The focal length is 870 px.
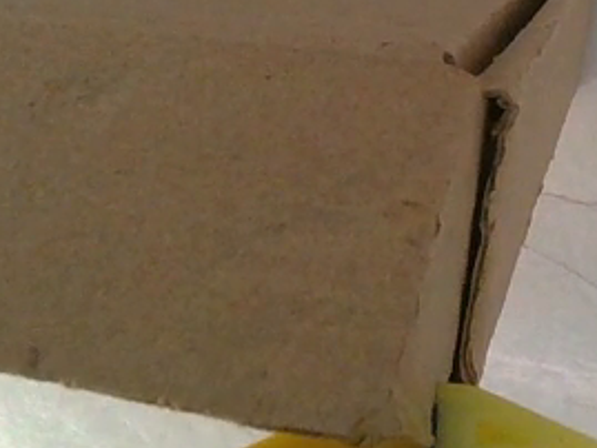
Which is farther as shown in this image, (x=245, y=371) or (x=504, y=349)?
(x=504, y=349)

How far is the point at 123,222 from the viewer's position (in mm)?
87

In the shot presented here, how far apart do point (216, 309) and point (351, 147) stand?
0.020m

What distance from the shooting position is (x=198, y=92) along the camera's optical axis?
0.305ft

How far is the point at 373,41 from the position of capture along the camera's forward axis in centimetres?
9.5

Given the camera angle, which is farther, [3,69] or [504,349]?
[504,349]

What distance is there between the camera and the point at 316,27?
0.326ft

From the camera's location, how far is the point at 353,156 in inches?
3.33

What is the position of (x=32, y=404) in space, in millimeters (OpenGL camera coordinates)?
(-90, -61, -325)

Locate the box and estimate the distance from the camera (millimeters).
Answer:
(94,169), 91 millimeters

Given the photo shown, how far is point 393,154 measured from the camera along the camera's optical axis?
3.30 inches

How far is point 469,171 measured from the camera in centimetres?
8.8

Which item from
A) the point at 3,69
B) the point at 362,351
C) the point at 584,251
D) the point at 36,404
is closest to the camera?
the point at 362,351

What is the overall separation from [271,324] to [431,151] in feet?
0.072

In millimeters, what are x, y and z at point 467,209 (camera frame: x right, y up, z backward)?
(18, 2, -90)

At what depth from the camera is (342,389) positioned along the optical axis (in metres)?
0.075

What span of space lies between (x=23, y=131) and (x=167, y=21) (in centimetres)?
2.0

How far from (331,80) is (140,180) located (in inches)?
0.85
